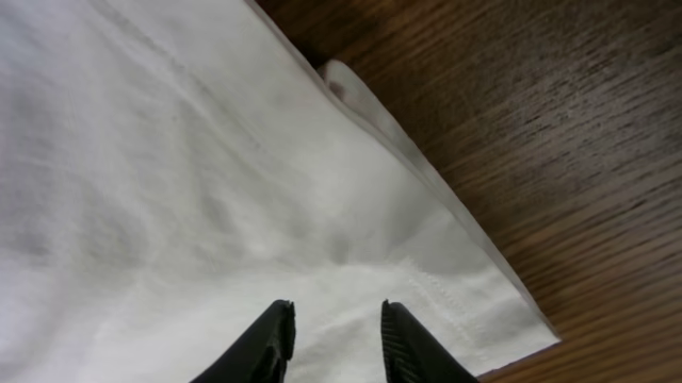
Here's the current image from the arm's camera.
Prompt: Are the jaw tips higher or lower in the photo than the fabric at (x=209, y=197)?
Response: Lower.

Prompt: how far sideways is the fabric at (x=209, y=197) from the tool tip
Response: Left by 3.9 centimetres.

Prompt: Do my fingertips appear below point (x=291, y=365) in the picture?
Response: No.

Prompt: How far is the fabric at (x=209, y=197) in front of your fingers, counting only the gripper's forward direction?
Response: Roughly 2.3 centimetres.

